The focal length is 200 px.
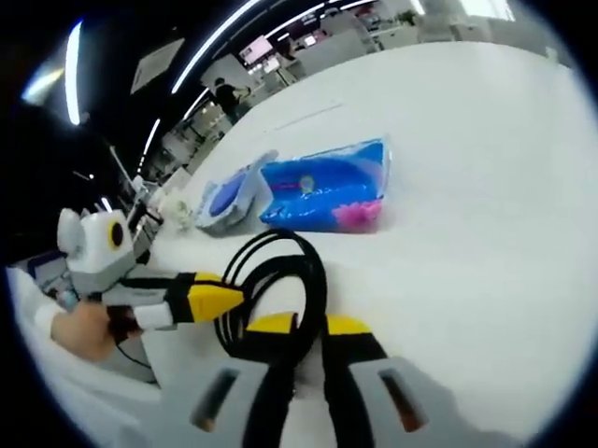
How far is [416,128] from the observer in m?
0.176

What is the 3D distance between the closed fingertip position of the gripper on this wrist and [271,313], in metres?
0.048

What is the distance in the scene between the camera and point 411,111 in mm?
198

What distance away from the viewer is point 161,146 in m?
4.071

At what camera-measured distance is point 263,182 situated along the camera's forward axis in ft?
0.932

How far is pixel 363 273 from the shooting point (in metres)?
0.127

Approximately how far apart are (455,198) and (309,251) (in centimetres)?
12.0

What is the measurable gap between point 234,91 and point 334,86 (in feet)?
11.441

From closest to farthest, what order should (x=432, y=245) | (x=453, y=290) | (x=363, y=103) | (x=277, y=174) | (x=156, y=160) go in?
(x=453, y=290)
(x=432, y=245)
(x=277, y=174)
(x=363, y=103)
(x=156, y=160)

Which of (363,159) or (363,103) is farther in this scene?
(363,103)

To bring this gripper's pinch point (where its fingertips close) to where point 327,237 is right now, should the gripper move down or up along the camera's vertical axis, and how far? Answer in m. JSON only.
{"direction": "up", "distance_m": 0.046}

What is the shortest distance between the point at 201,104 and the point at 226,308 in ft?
19.745

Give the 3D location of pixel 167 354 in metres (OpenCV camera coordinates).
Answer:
(-0.213, 0.194, 0.191)

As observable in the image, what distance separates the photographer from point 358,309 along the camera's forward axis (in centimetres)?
11.5

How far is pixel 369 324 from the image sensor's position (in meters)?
0.105

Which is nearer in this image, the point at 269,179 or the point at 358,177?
the point at 358,177

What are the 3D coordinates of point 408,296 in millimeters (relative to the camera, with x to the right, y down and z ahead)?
(61, 42, 102)

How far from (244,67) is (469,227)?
5.919 meters

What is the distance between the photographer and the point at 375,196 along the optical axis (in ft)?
0.468

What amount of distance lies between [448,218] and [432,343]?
0.274 feet

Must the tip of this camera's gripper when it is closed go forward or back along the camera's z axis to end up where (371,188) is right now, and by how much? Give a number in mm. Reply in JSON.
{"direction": "forward", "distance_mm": 23}

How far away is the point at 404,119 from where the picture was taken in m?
0.196

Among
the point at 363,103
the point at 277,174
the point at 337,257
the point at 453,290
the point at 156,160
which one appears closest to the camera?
the point at 453,290

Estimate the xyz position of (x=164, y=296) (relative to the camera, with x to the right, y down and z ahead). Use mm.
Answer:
(-112, 55, 116)

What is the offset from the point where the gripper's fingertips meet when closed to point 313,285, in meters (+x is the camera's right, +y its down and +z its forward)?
(-0.007, -0.016, 0.000)

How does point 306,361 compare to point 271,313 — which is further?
point 271,313

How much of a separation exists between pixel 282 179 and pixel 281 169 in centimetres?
1.2
